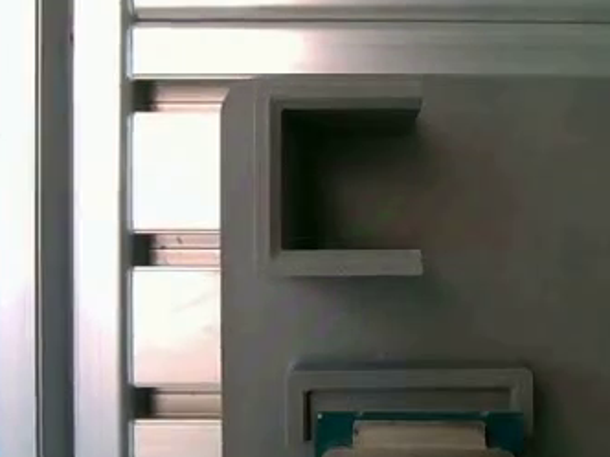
Q: I want to know how far the spot at (287, 259) is from the spot at (338, 309). In inches, please. Answer in JSON.
A: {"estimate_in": 1.7}
Q: The spot at (566, 390) is less than 5 inches from camera, true? Answer in JSON.
A: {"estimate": false}
Q: The spot at (151, 406): more than 17 inches from the lens or not? Answer in JSON.
A: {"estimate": false}
Q: Estimate the real-world distance between the spot at (346, 397) and the spot at (151, 406). In inches, please. Answer in JSON.
A: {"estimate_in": 2.2}
Q: Where along the depth axis is the spot at (287, 259), counting from the camera, in inches? Answer in JSON.
A: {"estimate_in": 5.7}
Q: What distance is the spot at (338, 309) from the camera at, in inches? Answer in JSON.
A: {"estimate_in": 7.2}
Q: Estimate depth: the spot at (41, 10). In inches, please. Answer in JSON.
A: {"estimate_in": 7.7}
